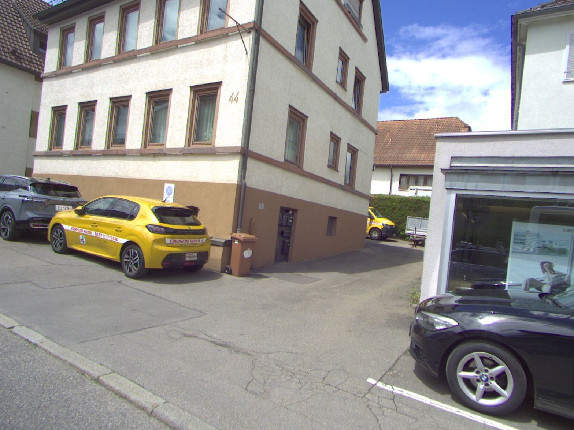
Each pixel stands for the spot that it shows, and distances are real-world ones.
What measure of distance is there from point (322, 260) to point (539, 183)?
781 cm

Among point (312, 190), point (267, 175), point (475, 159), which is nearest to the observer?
point (475, 159)

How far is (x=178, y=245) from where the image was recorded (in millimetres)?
6921

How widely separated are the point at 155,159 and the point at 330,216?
609cm

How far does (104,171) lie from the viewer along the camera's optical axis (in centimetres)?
1147

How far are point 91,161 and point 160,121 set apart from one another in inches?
119

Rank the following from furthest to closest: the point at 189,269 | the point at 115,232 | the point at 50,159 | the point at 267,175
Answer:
the point at 50,159, the point at 267,175, the point at 189,269, the point at 115,232

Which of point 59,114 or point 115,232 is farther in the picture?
point 59,114

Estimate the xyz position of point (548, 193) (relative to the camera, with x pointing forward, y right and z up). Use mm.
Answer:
(4767, 3471, 280)

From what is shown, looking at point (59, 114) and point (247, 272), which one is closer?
point (247, 272)

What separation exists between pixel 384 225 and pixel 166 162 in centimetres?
1451

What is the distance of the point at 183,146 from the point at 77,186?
4.98 metres

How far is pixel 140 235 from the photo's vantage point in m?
6.65

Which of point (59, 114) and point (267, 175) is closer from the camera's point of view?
point (267, 175)

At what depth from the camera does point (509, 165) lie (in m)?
5.66

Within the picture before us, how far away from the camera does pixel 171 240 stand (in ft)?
22.3

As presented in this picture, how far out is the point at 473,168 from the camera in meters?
5.93

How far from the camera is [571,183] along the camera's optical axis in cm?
464

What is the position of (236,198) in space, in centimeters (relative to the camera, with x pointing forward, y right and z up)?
(852, -120, 37)

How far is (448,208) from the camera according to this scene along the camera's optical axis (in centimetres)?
575

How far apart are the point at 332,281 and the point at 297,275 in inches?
38.4

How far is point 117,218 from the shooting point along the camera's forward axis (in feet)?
23.0

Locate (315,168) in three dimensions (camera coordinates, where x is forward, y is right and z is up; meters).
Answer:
(11.71, 0.92, 1.44)
